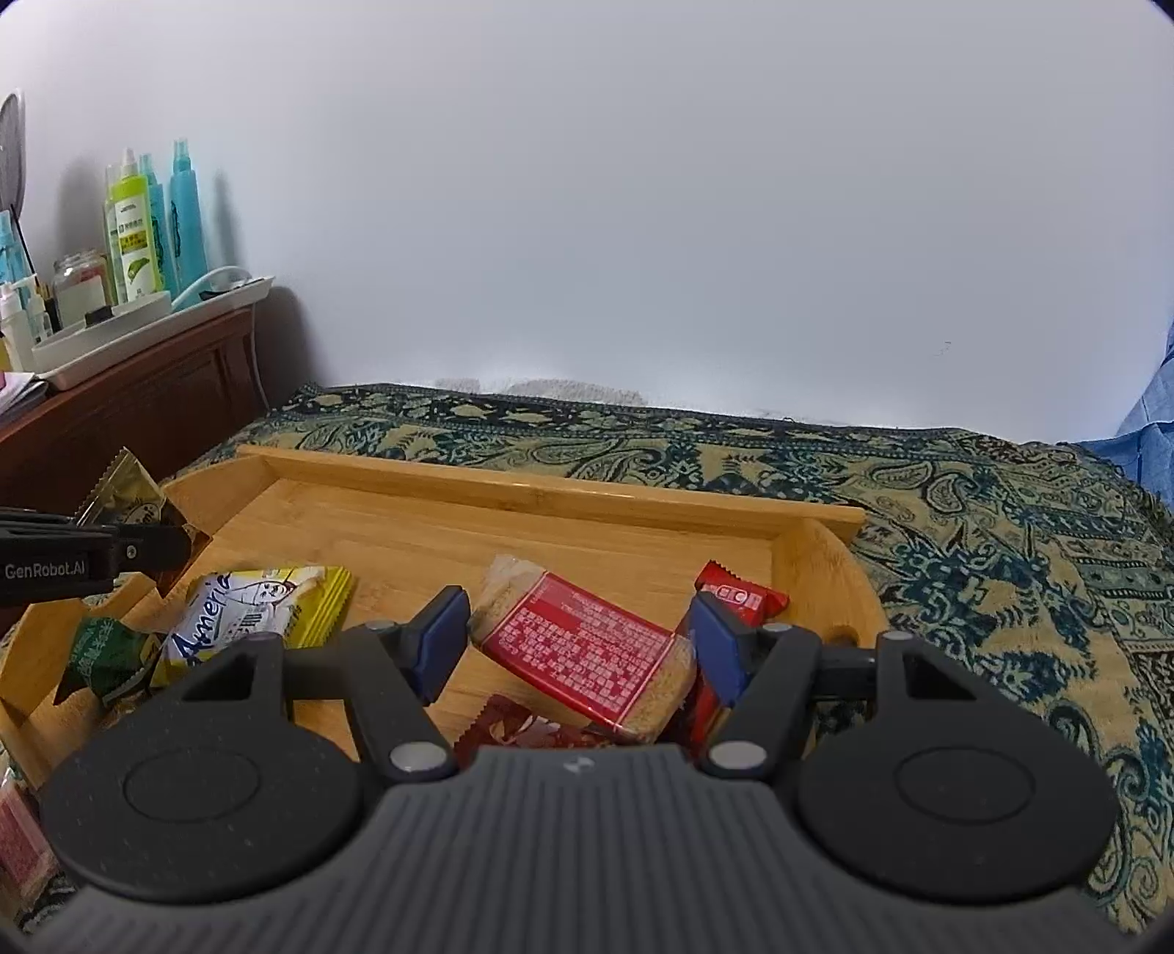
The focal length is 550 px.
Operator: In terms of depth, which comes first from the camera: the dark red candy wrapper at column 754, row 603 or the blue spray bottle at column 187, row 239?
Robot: The dark red candy wrapper.
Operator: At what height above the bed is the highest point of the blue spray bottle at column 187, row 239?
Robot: 11.6 inches.
